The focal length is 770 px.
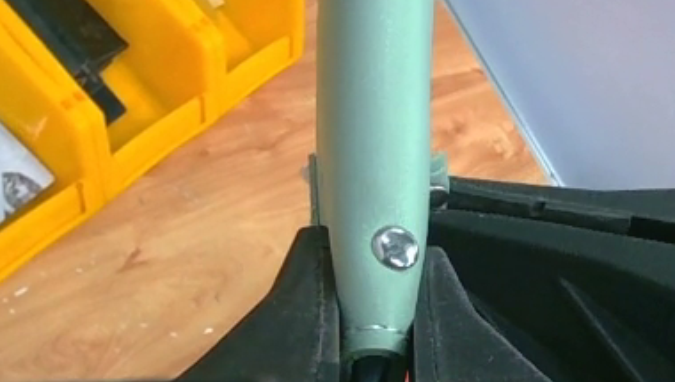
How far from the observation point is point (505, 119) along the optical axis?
0.87 m

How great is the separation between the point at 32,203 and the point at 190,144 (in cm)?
14.2

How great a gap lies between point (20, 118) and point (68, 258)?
93mm

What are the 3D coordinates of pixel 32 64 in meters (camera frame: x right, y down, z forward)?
(-0.176, -0.074, 0.453)

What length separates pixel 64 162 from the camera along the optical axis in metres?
0.47

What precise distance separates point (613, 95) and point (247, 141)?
1.573 feet

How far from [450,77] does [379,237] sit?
0.74 m

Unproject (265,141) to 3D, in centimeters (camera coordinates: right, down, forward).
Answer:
(-5.9, -4.2, 64.1)

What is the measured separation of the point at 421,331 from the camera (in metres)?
0.10

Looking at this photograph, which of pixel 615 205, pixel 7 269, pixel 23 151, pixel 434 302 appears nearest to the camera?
pixel 434 302

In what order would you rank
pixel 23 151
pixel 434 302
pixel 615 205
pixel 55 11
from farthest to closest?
1. pixel 55 11
2. pixel 23 151
3. pixel 615 205
4. pixel 434 302

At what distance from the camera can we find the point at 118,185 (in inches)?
19.76

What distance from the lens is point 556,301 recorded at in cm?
16.1

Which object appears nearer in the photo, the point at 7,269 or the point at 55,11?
the point at 7,269

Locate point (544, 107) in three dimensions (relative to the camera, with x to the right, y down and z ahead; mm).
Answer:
(261, -106, 949)

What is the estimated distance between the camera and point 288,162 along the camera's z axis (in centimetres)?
64.5

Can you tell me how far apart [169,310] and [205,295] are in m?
0.03

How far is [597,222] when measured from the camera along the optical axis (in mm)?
157

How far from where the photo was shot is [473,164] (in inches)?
31.49

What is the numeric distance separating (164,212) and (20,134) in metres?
0.12

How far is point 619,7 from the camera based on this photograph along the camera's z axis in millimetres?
849

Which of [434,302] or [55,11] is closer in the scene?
[434,302]

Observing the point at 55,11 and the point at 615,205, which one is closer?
the point at 615,205
